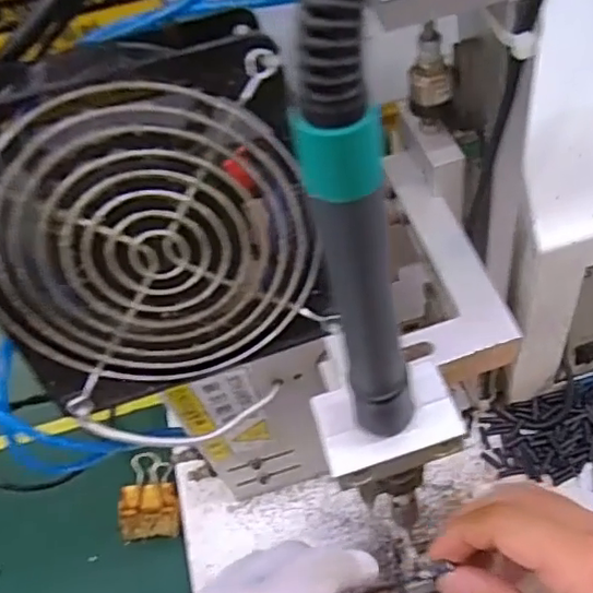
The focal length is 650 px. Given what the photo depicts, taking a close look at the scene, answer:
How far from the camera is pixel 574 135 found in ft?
0.864

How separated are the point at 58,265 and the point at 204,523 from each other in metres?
0.209

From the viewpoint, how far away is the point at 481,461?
1.224 feet

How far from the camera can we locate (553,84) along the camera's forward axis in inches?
10.11

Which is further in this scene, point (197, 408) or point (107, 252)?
point (197, 408)

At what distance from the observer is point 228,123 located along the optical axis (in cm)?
22.1

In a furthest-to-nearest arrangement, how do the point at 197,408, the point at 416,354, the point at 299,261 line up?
the point at 197,408, the point at 299,261, the point at 416,354

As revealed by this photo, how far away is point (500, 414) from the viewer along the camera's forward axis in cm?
38.4

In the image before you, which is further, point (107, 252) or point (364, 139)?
point (107, 252)

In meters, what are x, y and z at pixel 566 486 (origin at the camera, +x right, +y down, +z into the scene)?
(0.157, 0.111, 0.353)

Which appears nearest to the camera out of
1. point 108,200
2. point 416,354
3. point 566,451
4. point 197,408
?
point 416,354

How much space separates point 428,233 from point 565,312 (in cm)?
12.1

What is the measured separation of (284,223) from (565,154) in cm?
12.2

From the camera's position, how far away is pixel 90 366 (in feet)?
0.864

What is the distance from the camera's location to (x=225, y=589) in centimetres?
27.8

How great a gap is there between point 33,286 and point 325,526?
0.217m

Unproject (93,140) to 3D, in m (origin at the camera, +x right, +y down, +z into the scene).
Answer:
(-0.061, -0.047, 0.219)

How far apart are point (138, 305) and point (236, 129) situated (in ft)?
0.247

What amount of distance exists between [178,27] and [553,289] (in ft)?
0.630

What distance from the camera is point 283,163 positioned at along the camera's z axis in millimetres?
231

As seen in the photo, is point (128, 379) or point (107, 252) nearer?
point (107, 252)

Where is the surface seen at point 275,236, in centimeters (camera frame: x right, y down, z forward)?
(-0.7, -2.1, 24.6)

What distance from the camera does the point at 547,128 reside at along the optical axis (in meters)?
0.261
